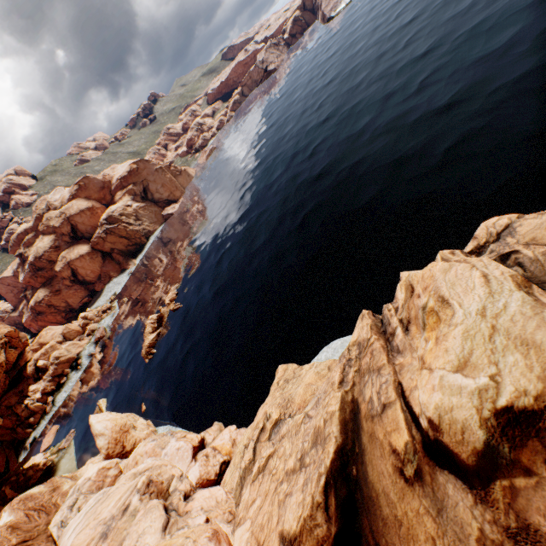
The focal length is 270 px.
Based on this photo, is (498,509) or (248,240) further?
(248,240)

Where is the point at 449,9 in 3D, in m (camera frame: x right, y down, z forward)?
(32.89, -49.14, 50.97)

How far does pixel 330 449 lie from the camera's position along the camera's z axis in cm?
1009

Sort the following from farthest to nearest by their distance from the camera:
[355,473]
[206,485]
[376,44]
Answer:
1. [376,44]
2. [206,485]
3. [355,473]

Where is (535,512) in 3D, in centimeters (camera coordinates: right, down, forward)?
(553, 504, 575)

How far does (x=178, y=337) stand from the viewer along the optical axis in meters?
48.6

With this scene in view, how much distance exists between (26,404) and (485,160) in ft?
337

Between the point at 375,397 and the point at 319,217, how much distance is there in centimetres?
3411

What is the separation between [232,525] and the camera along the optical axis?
16.0m

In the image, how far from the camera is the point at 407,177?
112ft

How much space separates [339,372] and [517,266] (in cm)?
841

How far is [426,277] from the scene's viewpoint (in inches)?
418

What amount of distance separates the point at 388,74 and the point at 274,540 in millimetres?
67427

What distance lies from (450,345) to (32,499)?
3404cm

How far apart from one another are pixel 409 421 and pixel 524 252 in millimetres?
7774

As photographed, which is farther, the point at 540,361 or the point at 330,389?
the point at 330,389

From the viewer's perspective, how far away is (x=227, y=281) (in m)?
48.3

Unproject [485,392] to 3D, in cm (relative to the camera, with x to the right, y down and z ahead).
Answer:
(526, 296, 675)

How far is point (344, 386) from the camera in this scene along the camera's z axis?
12.2 m

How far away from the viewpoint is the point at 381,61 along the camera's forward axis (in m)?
57.4

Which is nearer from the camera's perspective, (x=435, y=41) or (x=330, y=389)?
(x=330, y=389)

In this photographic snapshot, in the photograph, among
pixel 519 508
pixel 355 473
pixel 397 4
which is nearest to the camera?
pixel 519 508

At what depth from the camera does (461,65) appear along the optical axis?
39.5 metres
